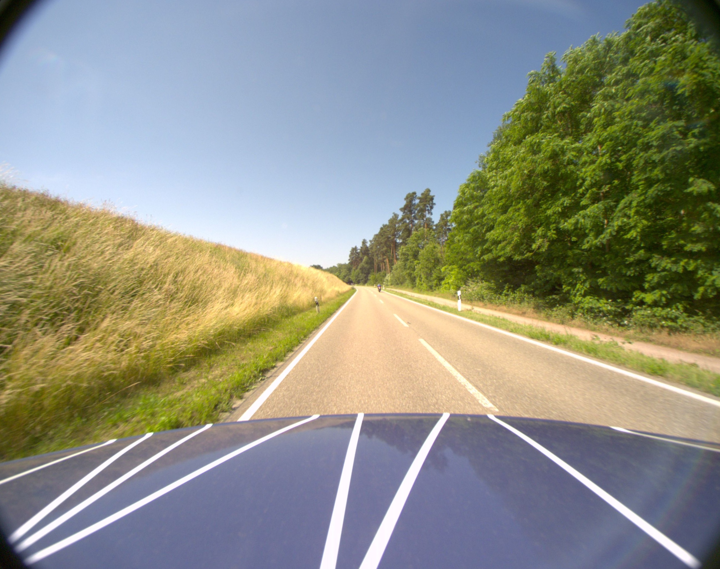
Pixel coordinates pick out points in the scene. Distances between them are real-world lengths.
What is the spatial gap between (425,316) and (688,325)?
874cm

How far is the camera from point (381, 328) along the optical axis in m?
9.65

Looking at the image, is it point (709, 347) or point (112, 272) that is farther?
point (709, 347)

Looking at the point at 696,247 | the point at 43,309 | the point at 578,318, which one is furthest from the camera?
the point at 578,318

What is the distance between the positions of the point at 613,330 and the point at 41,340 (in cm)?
1691

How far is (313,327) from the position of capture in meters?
9.53

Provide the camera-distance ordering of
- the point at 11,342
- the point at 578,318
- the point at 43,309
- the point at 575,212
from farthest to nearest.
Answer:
the point at 578,318
the point at 575,212
the point at 43,309
the point at 11,342

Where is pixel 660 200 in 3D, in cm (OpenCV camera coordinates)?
(862, -251, 730)

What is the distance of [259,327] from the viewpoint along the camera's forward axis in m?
8.97

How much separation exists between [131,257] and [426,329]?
9.48 metres

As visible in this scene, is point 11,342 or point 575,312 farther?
point 575,312

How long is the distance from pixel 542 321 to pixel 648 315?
4.82 m

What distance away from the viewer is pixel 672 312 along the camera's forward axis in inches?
338

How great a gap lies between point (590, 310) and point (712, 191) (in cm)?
543

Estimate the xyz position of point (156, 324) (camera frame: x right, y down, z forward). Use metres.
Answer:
(-4.54, 0.81, 5.60)

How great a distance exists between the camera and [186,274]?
392 inches

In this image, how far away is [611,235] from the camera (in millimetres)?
8812

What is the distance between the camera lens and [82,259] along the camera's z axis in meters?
6.83

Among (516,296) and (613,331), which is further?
(516,296)

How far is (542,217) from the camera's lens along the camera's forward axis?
11561mm

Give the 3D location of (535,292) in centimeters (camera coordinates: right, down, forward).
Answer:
(1107, 31, 1605)

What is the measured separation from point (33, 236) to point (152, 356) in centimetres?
386

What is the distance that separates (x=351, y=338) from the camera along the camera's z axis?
7.90 meters
